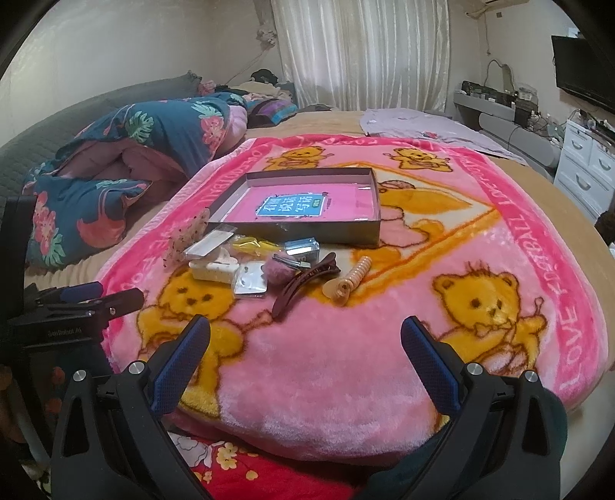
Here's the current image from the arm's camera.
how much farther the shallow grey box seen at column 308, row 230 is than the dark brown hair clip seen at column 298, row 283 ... 3.3 inches.
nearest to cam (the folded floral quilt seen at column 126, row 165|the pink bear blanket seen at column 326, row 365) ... The pink bear blanket.
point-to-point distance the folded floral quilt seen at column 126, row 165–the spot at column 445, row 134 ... 50.2 inches.
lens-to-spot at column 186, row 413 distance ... 8.6 inches.
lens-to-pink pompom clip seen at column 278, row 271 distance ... 10.4 inches.
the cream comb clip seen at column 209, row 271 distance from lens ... 11.6 inches.
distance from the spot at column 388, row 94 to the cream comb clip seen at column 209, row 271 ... 114.7 inches.
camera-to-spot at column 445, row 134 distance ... 32.9 inches.
